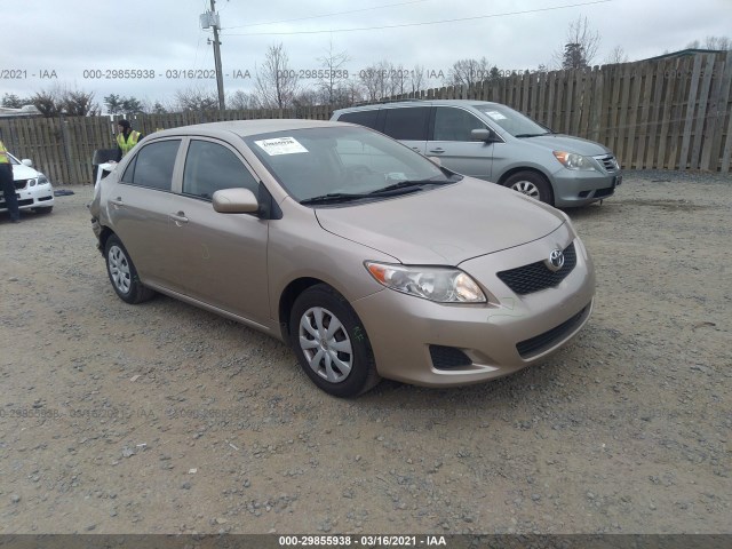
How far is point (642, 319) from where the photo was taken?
13.7 feet

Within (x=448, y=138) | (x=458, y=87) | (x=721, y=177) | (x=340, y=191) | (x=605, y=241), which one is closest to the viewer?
(x=340, y=191)

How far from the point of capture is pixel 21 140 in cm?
1612

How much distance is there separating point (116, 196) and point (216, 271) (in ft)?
5.83

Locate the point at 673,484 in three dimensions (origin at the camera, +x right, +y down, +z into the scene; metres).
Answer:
(1.41, 0.96, 2.50)

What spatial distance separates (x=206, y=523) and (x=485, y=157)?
260 inches

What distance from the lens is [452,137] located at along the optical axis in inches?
325

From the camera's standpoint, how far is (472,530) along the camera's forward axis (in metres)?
2.34

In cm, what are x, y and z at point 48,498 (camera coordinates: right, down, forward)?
(-156, 110, 268)

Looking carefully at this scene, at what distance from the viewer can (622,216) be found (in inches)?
306

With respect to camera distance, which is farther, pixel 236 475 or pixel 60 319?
pixel 60 319

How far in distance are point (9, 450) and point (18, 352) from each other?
4.94ft

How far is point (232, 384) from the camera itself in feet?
12.0

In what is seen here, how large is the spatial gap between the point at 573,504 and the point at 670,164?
11.0m

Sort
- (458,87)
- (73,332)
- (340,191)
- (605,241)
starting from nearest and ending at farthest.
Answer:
(340,191) < (73,332) < (605,241) < (458,87)

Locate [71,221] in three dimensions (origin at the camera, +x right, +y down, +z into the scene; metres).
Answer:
(-5.64, -1.02, 10.45)

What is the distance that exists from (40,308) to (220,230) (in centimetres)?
274

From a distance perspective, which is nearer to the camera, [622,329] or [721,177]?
[622,329]

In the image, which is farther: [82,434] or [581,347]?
[581,347]

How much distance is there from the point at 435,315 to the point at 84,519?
75.6 inches

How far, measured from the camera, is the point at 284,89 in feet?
88.5

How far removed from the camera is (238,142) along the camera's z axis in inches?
152

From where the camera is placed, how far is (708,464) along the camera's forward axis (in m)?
2.60
